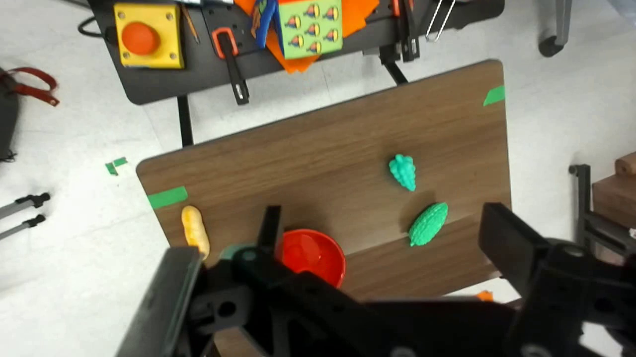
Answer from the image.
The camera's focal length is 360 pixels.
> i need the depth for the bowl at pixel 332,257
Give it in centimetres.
Roughly 65.8 cm from the viewpoint.
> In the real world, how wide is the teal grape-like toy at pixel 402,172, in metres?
The teal grape-like toy at pixel 402,172: about 0.040 m.
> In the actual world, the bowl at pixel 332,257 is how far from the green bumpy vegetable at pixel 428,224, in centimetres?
Around 19.1 cm, point to point.
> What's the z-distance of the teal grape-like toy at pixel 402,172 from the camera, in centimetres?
Approximately 61.3 cm.
